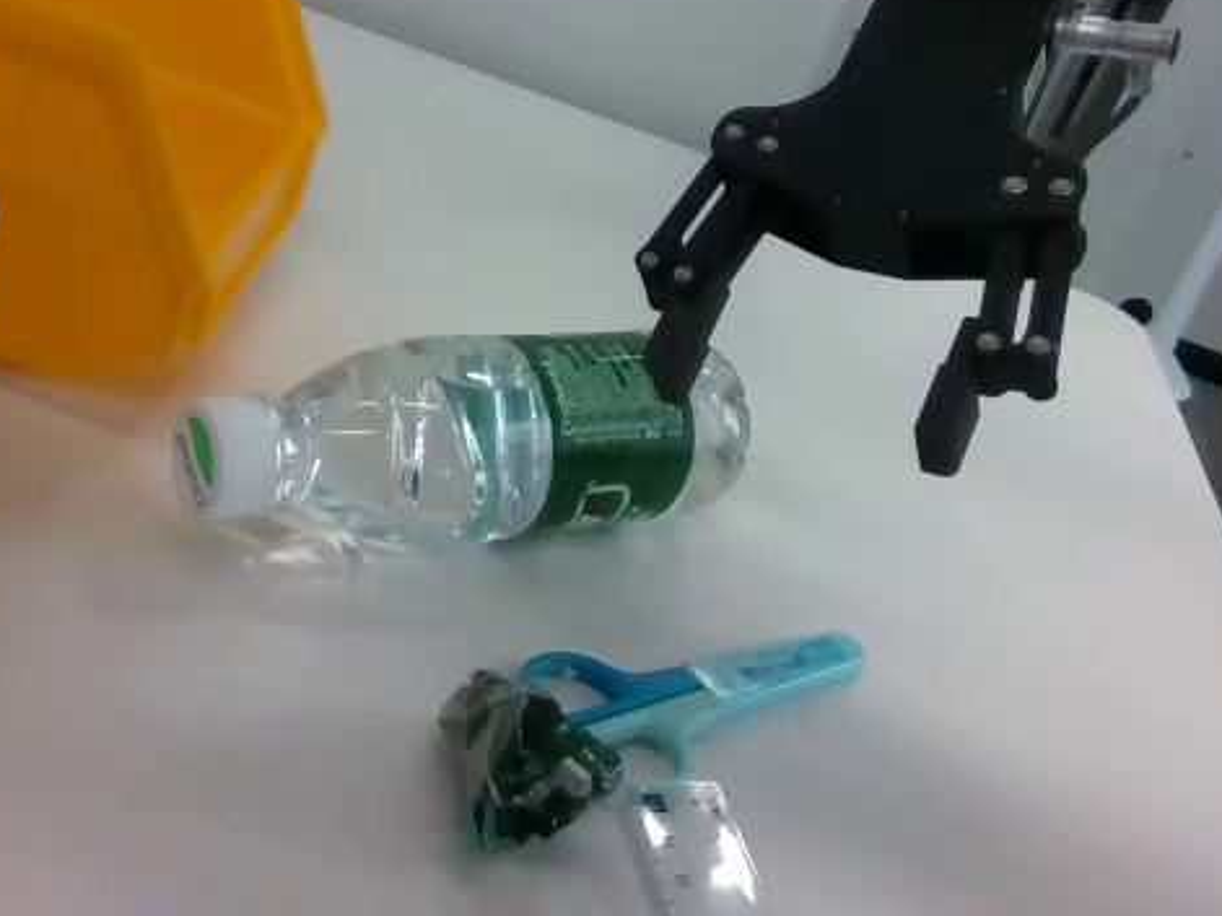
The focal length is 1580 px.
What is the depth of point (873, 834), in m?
0.411
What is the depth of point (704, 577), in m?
0.491
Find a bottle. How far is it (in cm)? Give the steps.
Location: (468, 439)
Opposite edges: (458, 335), (462, 540)
Size in pixels = sqrt((462 - 458)^2 + (540 - 335)^2) = 205 px
Physical size ≈ 5.9 cm
Depth = focal length * physical size / size in pixels = 1580 * 5.9 / 205 = 45.5 cm
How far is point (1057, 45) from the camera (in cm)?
44.2
